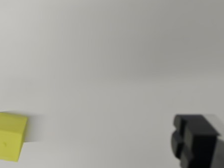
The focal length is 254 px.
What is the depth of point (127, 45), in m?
0.430
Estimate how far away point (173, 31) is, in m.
0.425
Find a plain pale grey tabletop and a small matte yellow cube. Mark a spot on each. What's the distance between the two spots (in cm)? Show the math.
Plain pale grey tabletop: pixel (76, 21), depth ≈ 42.0 cm
Small matte yellow cube: pixel (6, 137), depth ≈ 41.1 cm
Difference across the image ≈ 21.9 cm
Depth difference = 42.0 - 41.1 = 0.9 cm
Straight-line distance = sqrt(difference across the image^2 + depth difference^2) = sqrt(21.9^2 + 0.9^2) = 21.9 cm
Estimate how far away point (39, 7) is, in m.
0.414
